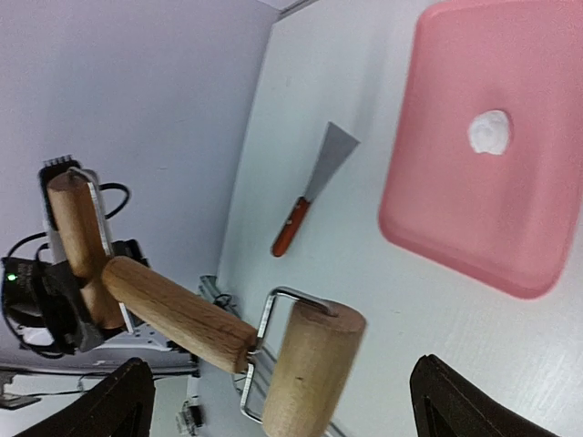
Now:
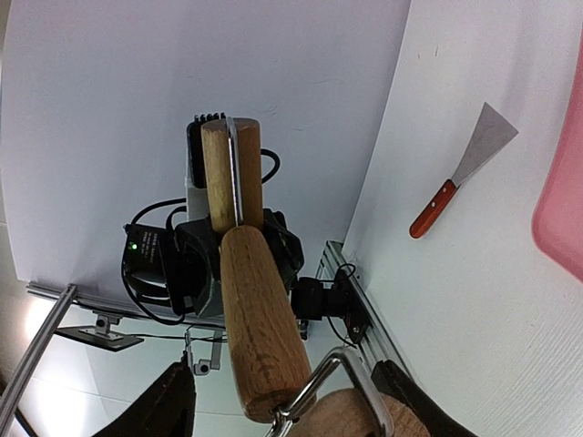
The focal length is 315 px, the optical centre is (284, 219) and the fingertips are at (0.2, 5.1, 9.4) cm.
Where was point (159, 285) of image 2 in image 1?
[39, 315]
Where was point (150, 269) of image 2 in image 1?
[28, 300]
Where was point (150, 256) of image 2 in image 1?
[27, 287]
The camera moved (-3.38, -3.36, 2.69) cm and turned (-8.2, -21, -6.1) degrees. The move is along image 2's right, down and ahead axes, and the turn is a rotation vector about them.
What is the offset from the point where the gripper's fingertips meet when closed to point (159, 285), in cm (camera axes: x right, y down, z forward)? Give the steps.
In image 1: (39, 315)
Lens distortion: too large to triangulate
Estimated depth ≈ 28.2 cm
Right of the camera ≈ -12.0 cm
Down from the camera ≈ 6.4 cm
From the fingertips = (right, down, depth) − fingertips = (-12.0, 6.4, 28.2) − (0.2, 5.1, 9.4) = (-12.2, 1.3, 18.8) cm
Between the fingers? no
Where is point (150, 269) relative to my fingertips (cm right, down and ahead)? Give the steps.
In image 1: (28, 300)
Lens distortion: too large to triangulate
Estimated depth ≈ 27.2 cm
Right of the camera ≈ -12.4 cm
Down from the camera ≈ 4.6 cm
From the fingertips = (right, down, depth) − fingertips = (-12.4, 4.6, 27.2) − (0.2, 5.1, 9.4) = (-12.6, -0.5, 17.8) cm
Between the fingers? no
